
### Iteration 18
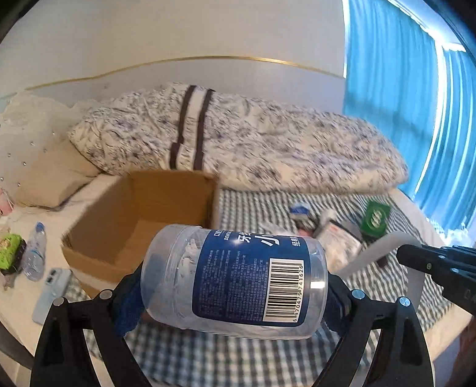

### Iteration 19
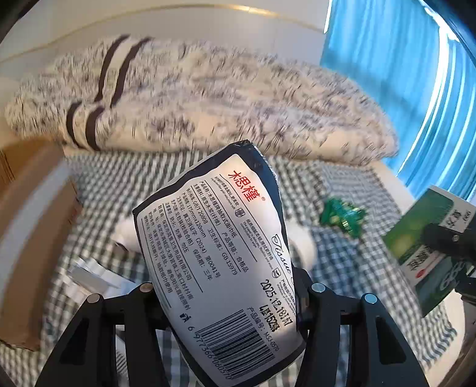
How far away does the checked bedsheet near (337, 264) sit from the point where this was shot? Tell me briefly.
Approximately 24.1 cm.
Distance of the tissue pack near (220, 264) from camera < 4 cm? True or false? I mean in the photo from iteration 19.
false
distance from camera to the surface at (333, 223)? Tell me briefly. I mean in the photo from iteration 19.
Looks like 30.2 cm.
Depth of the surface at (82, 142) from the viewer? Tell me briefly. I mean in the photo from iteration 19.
It's 35.8 cm away.
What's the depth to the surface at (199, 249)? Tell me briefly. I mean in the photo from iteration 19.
It's about 7.1 cm away.
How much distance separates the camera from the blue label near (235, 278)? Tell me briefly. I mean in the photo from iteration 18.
Its depth is about 7.5 cm.
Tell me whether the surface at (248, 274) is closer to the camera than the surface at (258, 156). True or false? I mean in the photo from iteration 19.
true
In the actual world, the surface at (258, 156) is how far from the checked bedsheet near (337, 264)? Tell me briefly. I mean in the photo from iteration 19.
Estimated: 23.9 cm.
